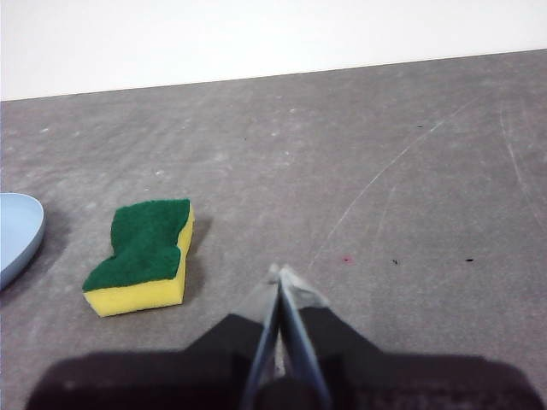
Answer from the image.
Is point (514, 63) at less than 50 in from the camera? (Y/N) Y
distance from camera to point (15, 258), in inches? about 12 in
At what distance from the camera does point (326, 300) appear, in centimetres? about 27 cm
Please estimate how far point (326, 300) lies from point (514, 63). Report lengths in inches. about 23 in
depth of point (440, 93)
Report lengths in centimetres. about 56 cm
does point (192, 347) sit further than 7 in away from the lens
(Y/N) N
